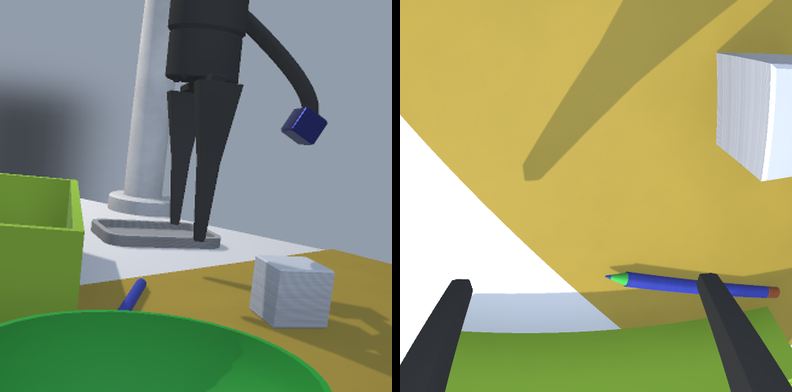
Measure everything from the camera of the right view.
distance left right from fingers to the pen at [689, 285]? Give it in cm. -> Right 6.0 cm.
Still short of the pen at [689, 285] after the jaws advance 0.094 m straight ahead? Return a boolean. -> False
